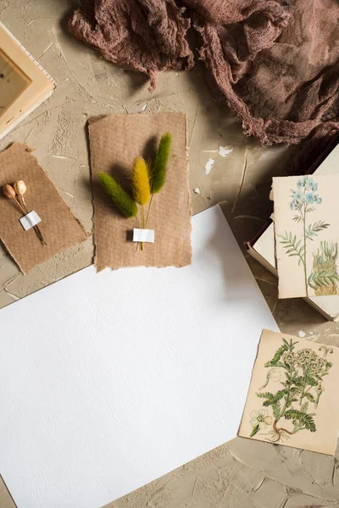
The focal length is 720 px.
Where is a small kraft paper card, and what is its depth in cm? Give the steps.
Position in the image: (138, 193)
Edge pixels: (136, 115), (147, 266)
Span in pixels = sqrt((147 - 136)^2 + (266 - 115)^2) = 151 px
True span ≈ 14.4 cm
Depth = focal length * true span / span in pixels = 720 * 14.4 / 151 = 68.7 cm
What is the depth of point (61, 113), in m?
0.690
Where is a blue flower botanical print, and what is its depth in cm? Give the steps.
Position in the image: (308, 232)
Edge pixels: (301, 177), (308, 295)
Span in pixels = sqrt((308 - 301)^2 + (295 - 177)^2) = 118 px
True span ≈ 10.4 cm
Depth = focal length * true span / span in pixels = 720 * 10.4 / 118 = 63.5 cm
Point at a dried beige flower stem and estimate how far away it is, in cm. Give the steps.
Position in the image: (20, 192)
Edge pixels: (17, 181), (45, 245)
Span in pixels = sqrt((45 - 17)^2 + (245 - 181)^2) = 70 px
True span ≈ 6.4 cm
Depth = focal length * true span / span in pixels = 720 * 6.4 / 70 = 65.8 cm
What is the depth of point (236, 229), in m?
0.701
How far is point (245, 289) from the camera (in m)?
0.699
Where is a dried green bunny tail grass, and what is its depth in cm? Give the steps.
Position in the image: (160, 163)
Edge pixels: (153, 193), (167, 132)
Span in pixels = sqrt((167 - 153)^2 + (193 - 132)^2) = 63 px
True span ≈ 5.9 cm
Depth = focal length * true span / span in pixels = 720 * 5.9 / 63 = 67.4 cm
